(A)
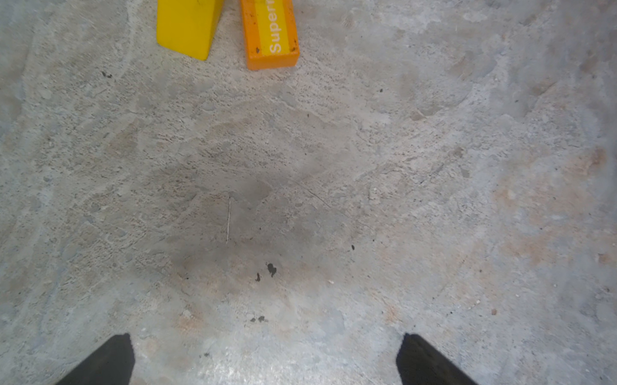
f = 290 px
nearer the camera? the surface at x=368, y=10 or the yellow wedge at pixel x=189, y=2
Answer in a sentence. Of the surface at x=368, y=10 and the yellow wedge at pixel x=189, y=2, the camera is closer to the yellow wedge at pixel x=189, y=2.
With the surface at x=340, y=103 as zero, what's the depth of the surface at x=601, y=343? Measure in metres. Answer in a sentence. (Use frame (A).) The range offset of the surface at x=601, y=343 beyond the surface at x=340, y=103 is 0.041 m.
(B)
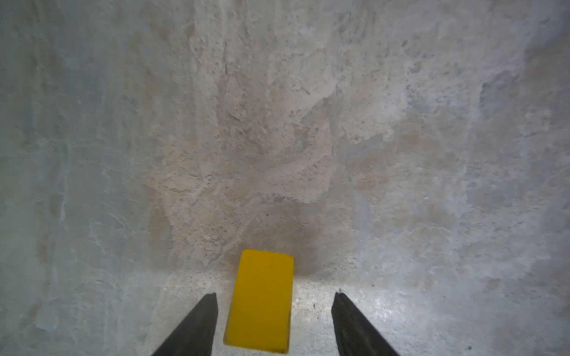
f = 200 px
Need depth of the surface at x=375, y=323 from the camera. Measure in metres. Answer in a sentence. From the viewpoint of this photo, the surface at x=375, y=323 is 0.115 m away.
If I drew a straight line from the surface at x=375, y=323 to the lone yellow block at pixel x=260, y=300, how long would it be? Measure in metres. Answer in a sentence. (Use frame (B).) A string stretched from the surface at x=375, y=323 to the lone yellow block at pixel x=260, y=300 would measure 0.071 m.
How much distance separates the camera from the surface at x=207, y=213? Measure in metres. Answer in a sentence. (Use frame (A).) The camera sees the surface at x=207, y=213 at a depth of 0.152 m.
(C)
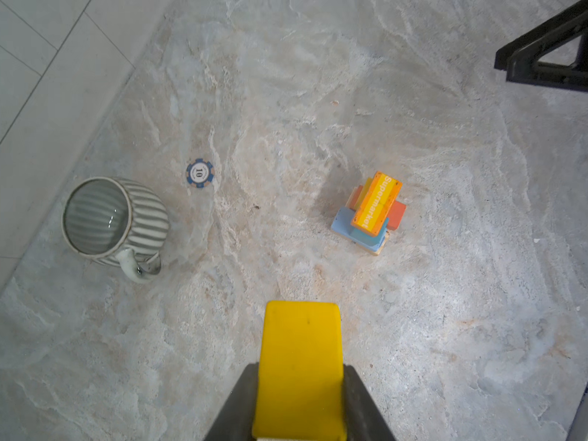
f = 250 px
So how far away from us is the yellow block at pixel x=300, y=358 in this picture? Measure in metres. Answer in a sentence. Relative to the camera, the yellow block at pixel x=300, y=358 sits at a depth of 0.084 m.
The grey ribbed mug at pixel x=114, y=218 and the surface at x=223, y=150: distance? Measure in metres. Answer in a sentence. The straight-line distance between the grey ribbed mug at pixel x=114, y=218 and the surface at x=223, y=150 is 0.160 m.
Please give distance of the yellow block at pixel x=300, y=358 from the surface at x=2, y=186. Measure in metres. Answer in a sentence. Measured in 3D, the distance from the yellow block at pixel x=300, y=358 to the surface at x=2, y=186 is 0.474 m.
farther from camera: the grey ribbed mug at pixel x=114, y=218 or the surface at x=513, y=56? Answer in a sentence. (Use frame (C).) Comparing how far the grey ribbed mug at pixel x=114, y=218 and the surface at x=513, y=56 are from the camera, the farther is the grey ribbed mug at pixel x=114, y=218.
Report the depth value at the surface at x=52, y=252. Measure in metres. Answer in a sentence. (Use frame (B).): The z-distance from the camera to the surface at x=52, y=252 is 0.121 m.
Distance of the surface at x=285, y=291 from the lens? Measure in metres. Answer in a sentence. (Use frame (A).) Seen from the camera, the surface at x=285, y=291 lies at a depth of 0.163 m.
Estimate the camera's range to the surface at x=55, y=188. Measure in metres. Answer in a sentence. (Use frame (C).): The distance from the camera to the surface at x=55, y=188 comes out to 0.377 m.
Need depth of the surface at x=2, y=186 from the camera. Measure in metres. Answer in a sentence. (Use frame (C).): The camera sees the surface at x=2, y=186 at a depth of 0.335 m.
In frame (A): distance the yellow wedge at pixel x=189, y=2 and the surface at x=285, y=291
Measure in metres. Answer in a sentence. The distance separating the yellow wedge at pixel x=189, y=2 and the surface at x=285, y=291 is roughly 0.152 m.
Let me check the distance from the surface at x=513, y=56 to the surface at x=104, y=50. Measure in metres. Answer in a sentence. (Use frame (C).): From the surface at x=513, y=56 to the surface at x=104, y=50 it is 0.493 m.
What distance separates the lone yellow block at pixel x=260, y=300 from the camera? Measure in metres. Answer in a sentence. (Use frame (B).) The depth at the lone yellow block at pixel x=260, y=300 is 0.097 m.
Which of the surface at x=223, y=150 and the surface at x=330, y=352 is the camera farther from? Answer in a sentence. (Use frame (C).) Of the pair the surface at x=223, y=150 and the surface at x=330, y=352, the one farther out is the surface at x=223, y=150.
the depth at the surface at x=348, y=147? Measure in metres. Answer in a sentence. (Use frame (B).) The z-distance from the camera to the surface at x=348, y=147 is 0.104 m.
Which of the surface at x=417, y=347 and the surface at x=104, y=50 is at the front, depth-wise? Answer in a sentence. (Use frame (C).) Of the surface at x=417, y=347 and the surface at x=104, y=50, the lower depth value goes to the surface at x=417, y=347.
